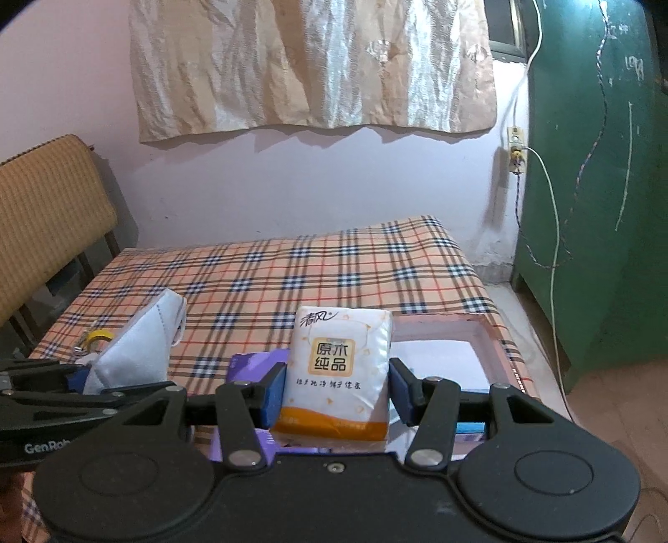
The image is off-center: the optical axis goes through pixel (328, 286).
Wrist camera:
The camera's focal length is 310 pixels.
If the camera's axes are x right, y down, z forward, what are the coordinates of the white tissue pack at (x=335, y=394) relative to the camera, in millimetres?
[-1, 41, 122]
